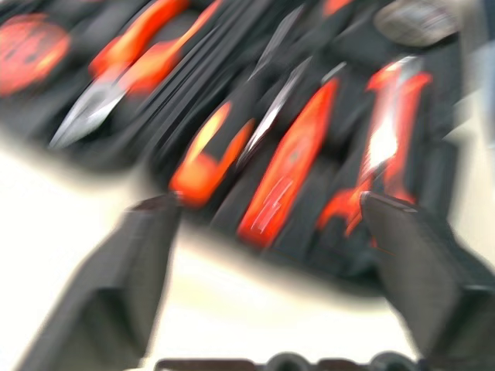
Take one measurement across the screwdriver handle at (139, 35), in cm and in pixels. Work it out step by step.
True span ≈ 1.5 cm
Opposite edges: (130, 26), (147, 43)
Span in the image = √((147 - 130)² + (43 - 26)²) = 24 px
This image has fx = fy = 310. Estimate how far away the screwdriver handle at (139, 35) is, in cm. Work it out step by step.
Distance from the camera = focal length × true span / span in the image = 310 × 1.5 / 24 = 19.4 cm
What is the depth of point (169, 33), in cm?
20.8
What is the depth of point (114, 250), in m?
0.068
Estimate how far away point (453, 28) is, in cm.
22.3
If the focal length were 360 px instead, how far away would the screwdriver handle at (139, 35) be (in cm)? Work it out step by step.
Distance from the camera = focal length × true span / span in the image = 360 × 1.5 / 24 = 22.5 cm
